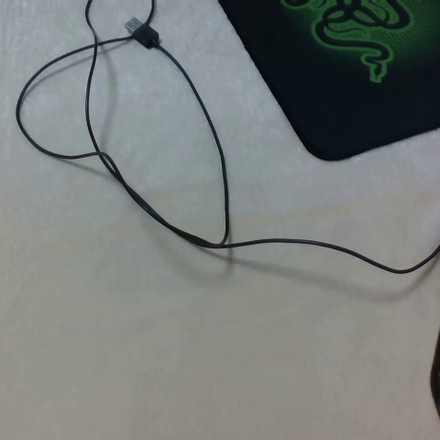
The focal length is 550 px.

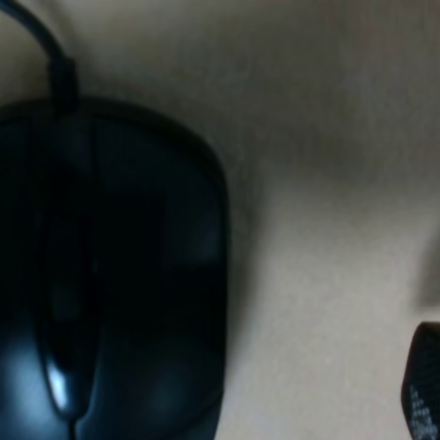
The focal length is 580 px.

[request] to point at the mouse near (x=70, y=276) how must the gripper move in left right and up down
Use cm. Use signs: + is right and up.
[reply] [-1.6, 2.7]
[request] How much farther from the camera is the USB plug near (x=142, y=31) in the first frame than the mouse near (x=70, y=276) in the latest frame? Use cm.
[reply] 36.5
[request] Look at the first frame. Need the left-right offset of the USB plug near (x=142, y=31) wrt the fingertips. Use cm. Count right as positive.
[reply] -3.4
